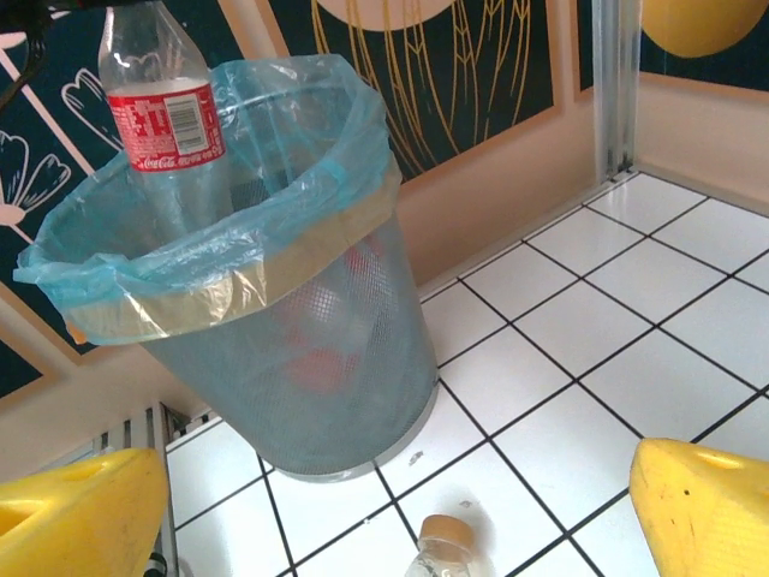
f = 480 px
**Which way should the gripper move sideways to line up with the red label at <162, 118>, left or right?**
left

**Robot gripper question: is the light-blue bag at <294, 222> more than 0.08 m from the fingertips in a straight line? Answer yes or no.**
yes

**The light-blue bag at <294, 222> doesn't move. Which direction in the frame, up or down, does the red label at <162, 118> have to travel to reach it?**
down

